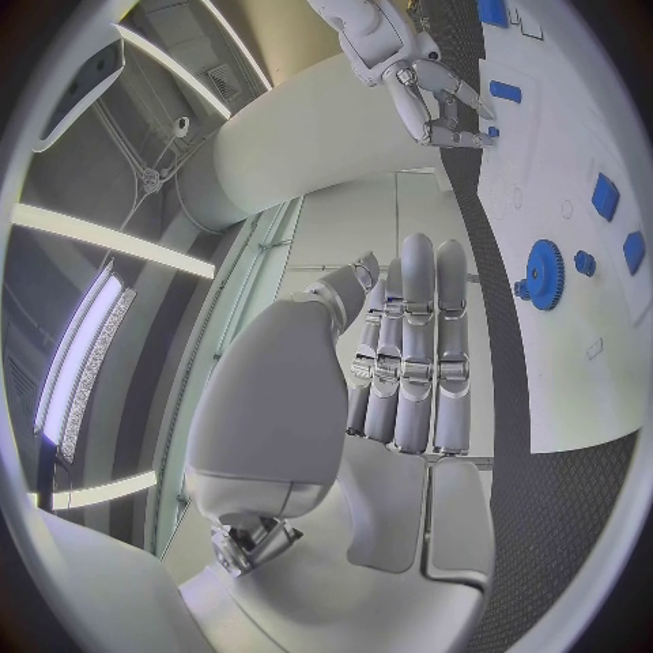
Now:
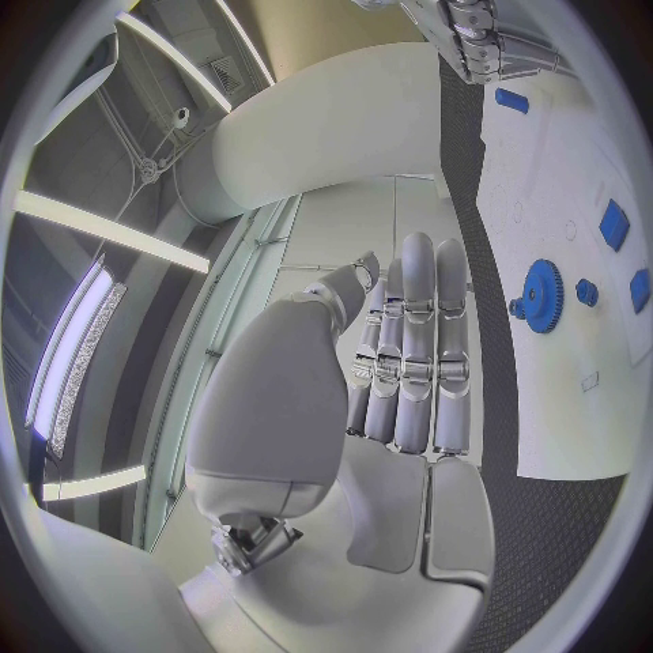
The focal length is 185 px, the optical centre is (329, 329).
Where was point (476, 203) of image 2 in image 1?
[477, 192]
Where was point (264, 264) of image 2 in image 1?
[269, 267]
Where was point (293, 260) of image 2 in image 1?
[297, 261]
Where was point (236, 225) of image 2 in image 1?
[239, 230]
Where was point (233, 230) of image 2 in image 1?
[237, 235]
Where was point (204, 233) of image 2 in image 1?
[208, 239]
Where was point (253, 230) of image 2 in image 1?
[257, 234]
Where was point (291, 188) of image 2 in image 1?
[293, 191]
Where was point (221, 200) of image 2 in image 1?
[223, 206]
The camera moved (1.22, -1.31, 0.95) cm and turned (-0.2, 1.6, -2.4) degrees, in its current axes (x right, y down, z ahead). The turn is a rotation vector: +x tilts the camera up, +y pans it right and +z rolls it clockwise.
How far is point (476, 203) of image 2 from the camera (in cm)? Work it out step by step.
Same point in image 1: (477, 192)
Lens distortion: too large to triangulate
Estimated depth ≈ 26.8 cm
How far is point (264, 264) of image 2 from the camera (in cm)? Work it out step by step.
Same point in image 1: (269, 267)
Lens distortion: too large to triangulate
Estimated depth ≈ 169.3 cm
